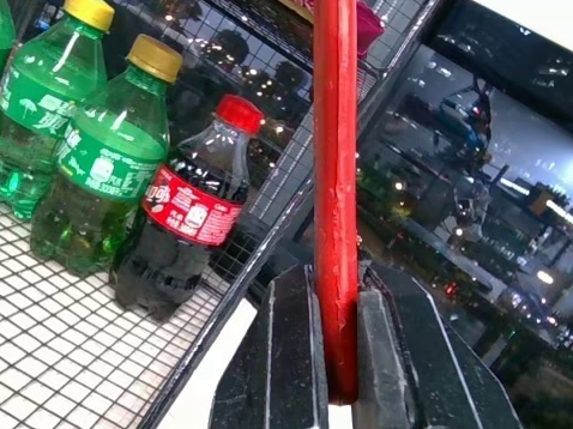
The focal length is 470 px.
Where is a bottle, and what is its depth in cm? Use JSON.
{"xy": [113, 149], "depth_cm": 27.2}
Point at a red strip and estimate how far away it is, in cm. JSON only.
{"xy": [336, 277], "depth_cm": 7.6}
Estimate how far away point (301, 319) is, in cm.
7.4
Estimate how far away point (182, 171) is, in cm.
28.2
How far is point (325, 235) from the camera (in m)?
0.076
